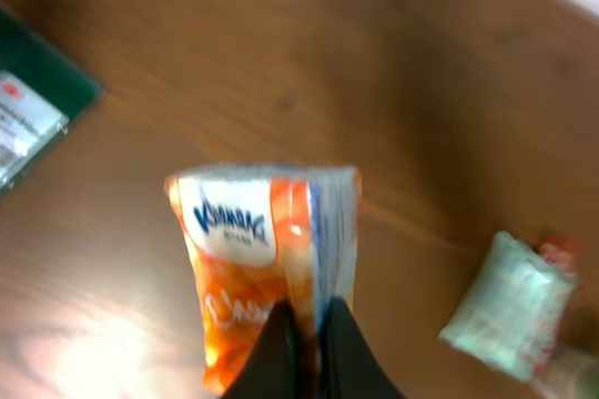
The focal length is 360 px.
Moving sideways, through which edge could the package at pixel (x=503, y=323) leave the frame after the shorter trip: right or left?
right

Compared with panning left, does panning the camera right carry less or more chance of the package at pixel (x=503, y=323) blocking the middle of the view?
more

